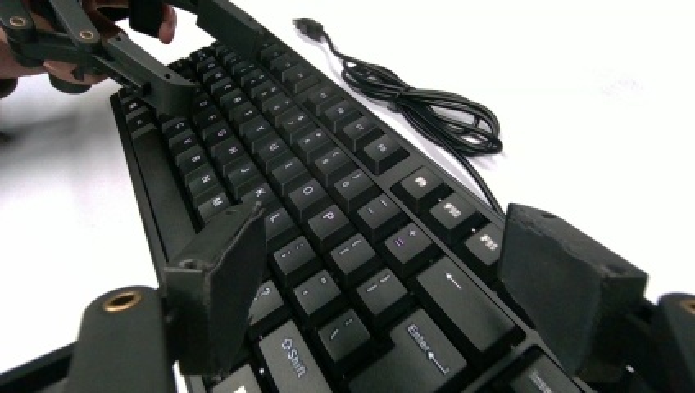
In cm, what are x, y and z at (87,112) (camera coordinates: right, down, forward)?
(-20.7, -6.8, 28.2)

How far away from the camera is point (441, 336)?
0.366 ft

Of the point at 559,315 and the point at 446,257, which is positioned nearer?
the point at 559,315

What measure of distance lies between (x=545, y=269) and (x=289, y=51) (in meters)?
0.225

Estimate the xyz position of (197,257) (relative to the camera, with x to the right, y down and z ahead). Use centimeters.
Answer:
(-2.6, 1.1, 6.2)

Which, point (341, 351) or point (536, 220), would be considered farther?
point (341, 351)

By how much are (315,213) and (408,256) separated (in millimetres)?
47

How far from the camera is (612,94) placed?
0.637 ft

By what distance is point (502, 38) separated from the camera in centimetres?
24.6

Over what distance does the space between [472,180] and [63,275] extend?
21.1cm

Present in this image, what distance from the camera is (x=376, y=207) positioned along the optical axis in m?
0.147

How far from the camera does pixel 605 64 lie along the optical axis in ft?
0.693

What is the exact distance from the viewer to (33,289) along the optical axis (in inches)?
7.01

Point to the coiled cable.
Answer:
(426,103)

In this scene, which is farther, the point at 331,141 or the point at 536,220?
the point at 331,141

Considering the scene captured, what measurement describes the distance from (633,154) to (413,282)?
12.7cm

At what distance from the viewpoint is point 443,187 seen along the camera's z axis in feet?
0.483

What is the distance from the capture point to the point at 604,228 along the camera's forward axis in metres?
0.143
